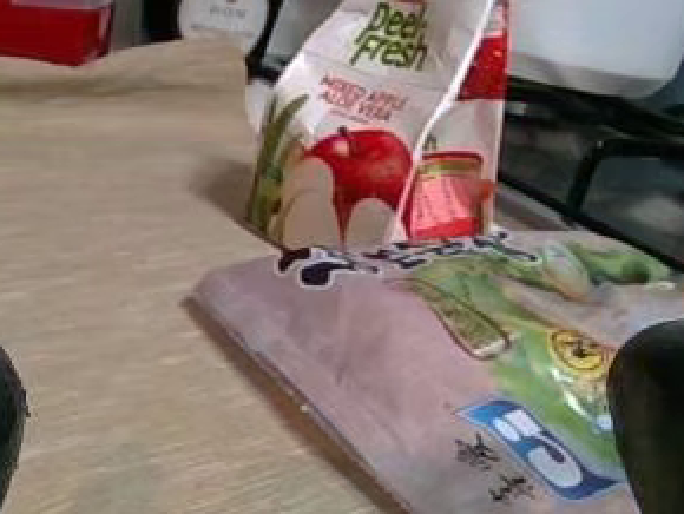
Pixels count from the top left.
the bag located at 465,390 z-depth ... 223mm.
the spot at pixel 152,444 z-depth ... 201mm.
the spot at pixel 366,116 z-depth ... 320mm.
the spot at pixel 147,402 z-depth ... 217mm.
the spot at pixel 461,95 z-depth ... 319mm.
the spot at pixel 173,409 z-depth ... 217mm.
